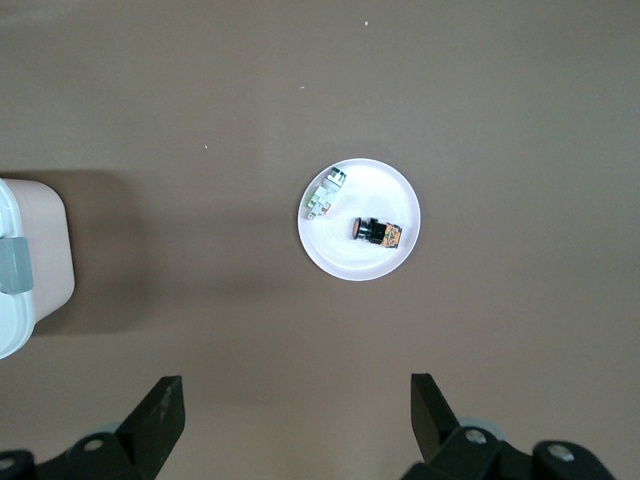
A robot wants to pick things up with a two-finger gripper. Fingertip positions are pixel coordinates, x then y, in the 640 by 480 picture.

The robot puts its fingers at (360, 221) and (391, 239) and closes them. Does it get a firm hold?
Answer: No

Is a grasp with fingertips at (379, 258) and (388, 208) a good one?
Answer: Yes

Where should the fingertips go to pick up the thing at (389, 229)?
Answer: [[370, 248], [381, 213]]

